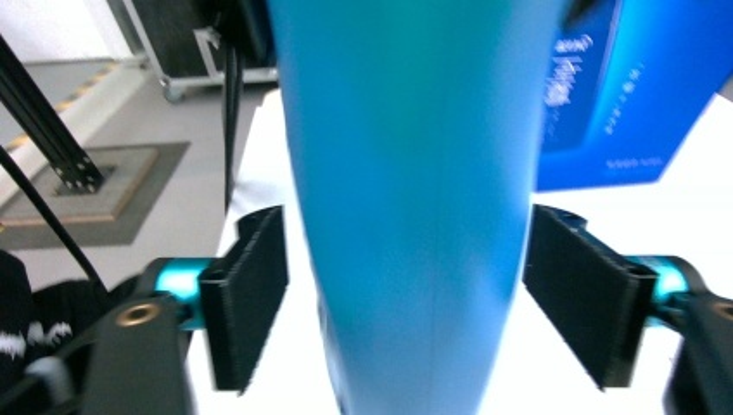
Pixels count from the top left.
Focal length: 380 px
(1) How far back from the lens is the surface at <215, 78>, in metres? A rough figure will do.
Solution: Around 2.05 metres.
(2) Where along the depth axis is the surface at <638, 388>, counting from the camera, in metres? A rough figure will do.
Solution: 0.21 metres or so.
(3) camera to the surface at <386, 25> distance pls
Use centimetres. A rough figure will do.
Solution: It's roughly 4 centimetres from the lens.
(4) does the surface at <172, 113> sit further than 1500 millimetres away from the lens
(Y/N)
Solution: Y
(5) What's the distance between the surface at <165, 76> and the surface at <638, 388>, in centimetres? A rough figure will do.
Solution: ~236 centimetres
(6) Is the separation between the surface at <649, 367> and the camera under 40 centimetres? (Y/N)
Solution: Y
